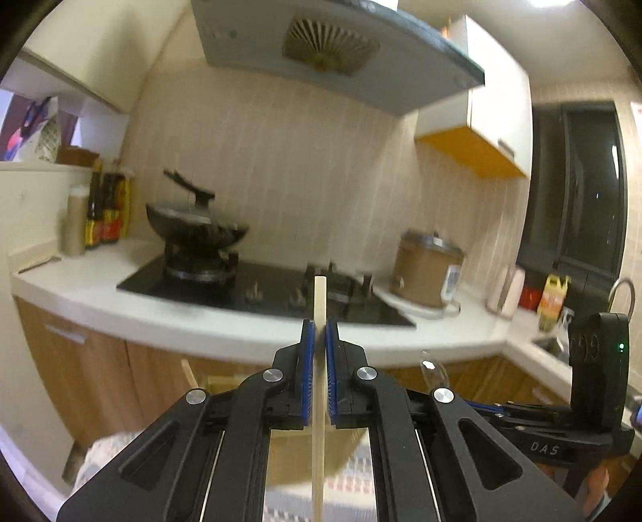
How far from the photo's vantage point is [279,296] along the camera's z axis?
59.8cm

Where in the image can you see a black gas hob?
(257, 289)

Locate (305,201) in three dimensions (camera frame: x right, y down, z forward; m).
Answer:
(-0.060, -0.251, 0.947)

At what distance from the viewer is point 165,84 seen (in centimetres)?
64.9

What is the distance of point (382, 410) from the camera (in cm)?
6.4

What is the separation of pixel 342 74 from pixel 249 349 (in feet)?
3.145

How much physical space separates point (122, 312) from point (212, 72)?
3.077ft

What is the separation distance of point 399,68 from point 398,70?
1.4cm

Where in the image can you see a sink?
(549, 345)

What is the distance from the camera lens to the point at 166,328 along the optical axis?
34.5cm

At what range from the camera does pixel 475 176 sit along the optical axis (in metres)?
1.130

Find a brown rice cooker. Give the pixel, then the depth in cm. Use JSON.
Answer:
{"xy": [425, 269], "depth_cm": 79.0}

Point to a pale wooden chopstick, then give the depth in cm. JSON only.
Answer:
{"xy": [319, 305], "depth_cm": 12.9}

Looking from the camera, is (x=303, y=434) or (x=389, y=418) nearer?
(x=389, y=418)

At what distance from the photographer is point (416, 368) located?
538 mm

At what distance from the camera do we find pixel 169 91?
667mm

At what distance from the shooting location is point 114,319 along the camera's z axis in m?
0.313

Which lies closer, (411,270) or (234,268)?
(234,268)

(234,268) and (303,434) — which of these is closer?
(303,434)

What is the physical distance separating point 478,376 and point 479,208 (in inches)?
37.18

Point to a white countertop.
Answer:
(100, 289)

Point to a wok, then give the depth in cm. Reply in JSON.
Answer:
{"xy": [197, 229], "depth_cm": 48.3}

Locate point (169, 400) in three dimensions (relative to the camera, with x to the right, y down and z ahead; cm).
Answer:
(-32.4, 28.8, 39.9)
